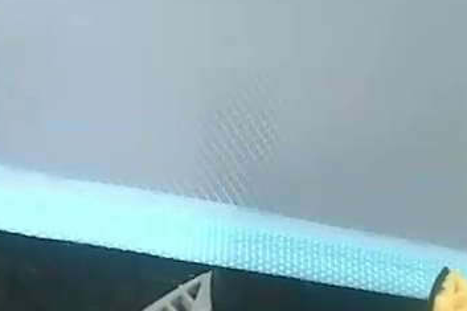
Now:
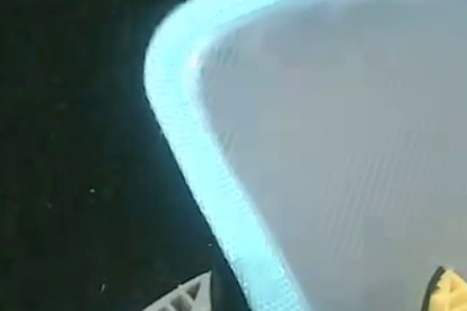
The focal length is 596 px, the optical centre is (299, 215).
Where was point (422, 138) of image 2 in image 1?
[396, 144]
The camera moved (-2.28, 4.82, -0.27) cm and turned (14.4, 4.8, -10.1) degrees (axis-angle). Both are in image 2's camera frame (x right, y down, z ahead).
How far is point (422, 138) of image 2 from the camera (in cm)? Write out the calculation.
Same point in image 1: (396, 144)
Lens distortion: small
Without the rotation = (396, 144) rotated by (-14.4, -4.8, 10.1) degrees = (343, 308)
Disparity in y = 308 - 138 = 170 px
Pixels from centre = 308 - 215 = 93 px
Depth = (focal length * move down - pixels from centre * move ahead) / disparity = (596 * 4.82 - 93 * (-0.27)) / 170 = (2872.72 - (-25.11)) / 170 = 2897.83 / 170 = 17.0 cm
